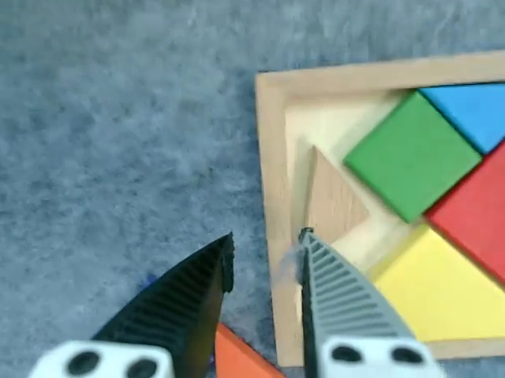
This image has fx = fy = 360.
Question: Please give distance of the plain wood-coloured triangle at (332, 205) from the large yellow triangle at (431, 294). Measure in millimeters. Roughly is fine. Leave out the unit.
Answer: 51

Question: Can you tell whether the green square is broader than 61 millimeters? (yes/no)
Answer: No.

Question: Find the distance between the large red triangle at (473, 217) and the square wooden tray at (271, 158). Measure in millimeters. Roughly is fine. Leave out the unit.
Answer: 79

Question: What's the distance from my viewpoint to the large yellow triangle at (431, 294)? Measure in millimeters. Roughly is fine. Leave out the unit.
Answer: 140

